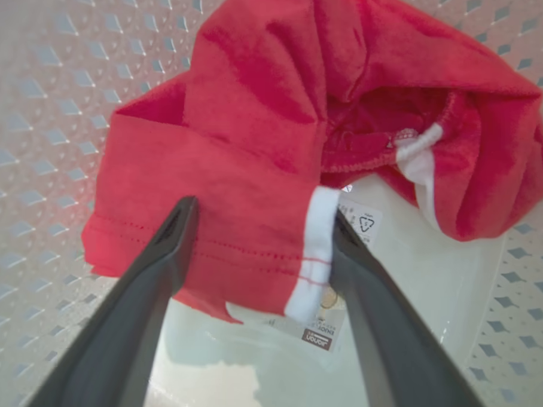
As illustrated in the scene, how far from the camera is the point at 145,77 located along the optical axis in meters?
0.115

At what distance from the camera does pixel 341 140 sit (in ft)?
0.509

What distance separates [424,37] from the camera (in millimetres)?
126

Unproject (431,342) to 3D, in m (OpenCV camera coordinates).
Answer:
(0.032, 0.028, 0.062)

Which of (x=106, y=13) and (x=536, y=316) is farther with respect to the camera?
(x=536, y=316)

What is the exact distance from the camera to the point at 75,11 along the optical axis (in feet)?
0.261

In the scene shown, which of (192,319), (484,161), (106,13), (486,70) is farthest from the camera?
(192,319)

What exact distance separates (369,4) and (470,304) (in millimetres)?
170

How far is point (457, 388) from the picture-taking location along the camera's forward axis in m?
0.053

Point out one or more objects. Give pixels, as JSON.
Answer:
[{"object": "perforated laundry basket", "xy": [15, 133]}, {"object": "red garment", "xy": [284, 104]}]

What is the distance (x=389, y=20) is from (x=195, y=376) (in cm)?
21.4

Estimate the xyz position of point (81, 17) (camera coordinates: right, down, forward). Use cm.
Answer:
(-5.9, -5.8, 8.2)

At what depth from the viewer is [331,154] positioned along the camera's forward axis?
0.506 feet

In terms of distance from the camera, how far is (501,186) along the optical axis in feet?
0.473

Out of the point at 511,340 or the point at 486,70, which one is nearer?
the point at 486,70

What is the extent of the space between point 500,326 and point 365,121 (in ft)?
0.439

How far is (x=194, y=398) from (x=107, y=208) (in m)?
0.131

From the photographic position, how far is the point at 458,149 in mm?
144
